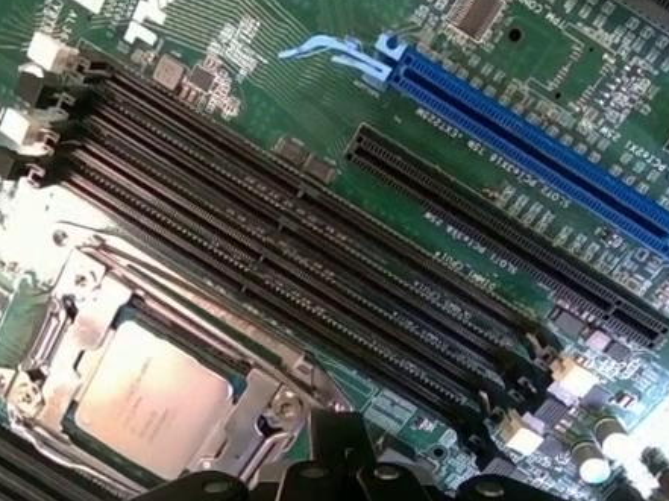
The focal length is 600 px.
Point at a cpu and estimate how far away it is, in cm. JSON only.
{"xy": [153, 397], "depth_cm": 17.7}
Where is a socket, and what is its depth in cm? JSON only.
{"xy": [258, 431], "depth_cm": 17.6}
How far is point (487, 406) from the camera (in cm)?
16.0
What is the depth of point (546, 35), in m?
0.14
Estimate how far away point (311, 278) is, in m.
0.16
